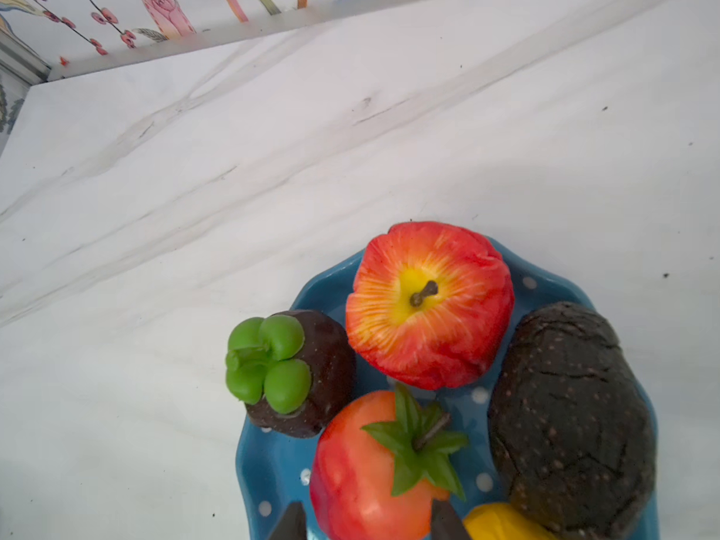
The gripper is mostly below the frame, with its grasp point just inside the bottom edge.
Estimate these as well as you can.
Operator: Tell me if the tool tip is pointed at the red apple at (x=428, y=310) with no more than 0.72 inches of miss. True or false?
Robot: false
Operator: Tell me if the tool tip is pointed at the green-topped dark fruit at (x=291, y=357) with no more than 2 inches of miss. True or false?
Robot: true
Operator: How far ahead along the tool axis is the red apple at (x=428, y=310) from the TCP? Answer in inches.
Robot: 2.5 inches
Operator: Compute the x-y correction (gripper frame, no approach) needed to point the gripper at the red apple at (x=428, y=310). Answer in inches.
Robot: 0.8 inches to the right / 0.9 inches up
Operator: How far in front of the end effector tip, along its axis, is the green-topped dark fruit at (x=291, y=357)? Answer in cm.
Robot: 8.4 centimetres
